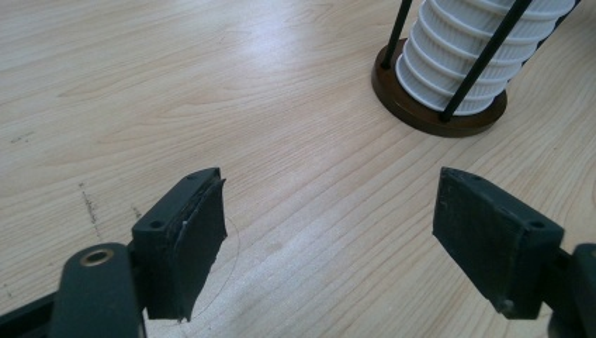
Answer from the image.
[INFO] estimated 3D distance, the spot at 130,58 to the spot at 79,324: 24.7 cm.
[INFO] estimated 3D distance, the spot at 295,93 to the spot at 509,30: 13.7 cm.
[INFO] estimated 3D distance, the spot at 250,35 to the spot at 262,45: 1.8 cm.
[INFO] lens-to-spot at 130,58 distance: 24.2 cm.
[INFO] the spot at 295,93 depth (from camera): 23.6 cm.
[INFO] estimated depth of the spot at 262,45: 26.5 cm.
